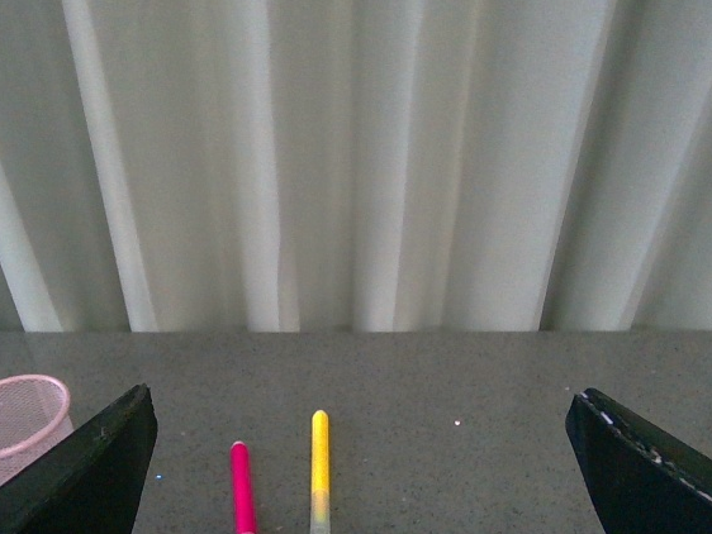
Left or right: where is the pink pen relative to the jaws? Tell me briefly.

left

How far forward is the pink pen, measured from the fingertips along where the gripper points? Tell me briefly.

Still 23.9cm.

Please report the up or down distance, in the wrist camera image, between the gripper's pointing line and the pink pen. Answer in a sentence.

Offset is 28.3cm down.

